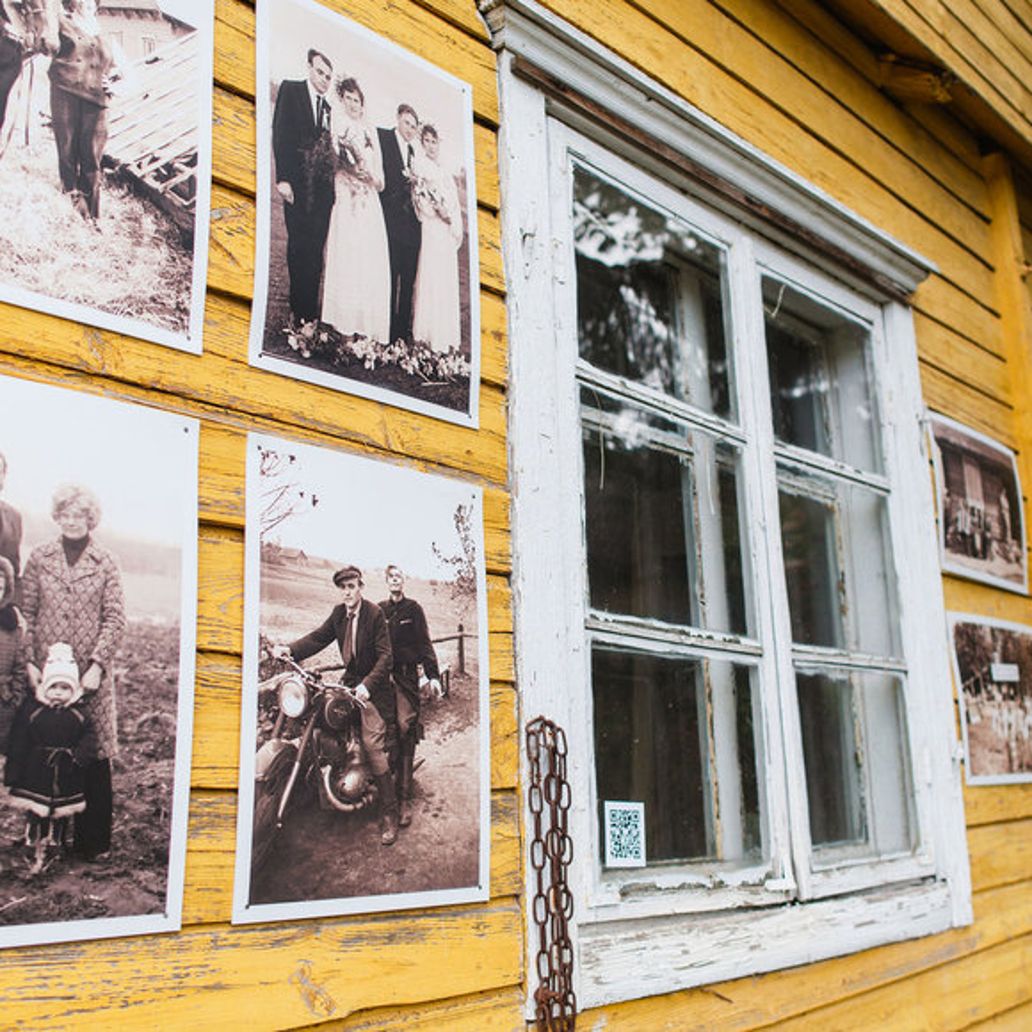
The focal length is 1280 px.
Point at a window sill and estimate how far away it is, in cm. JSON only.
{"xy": [748, 942], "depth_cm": 203.4}
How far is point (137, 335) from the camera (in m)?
1.477
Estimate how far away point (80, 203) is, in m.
1.451
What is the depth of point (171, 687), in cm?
142.1
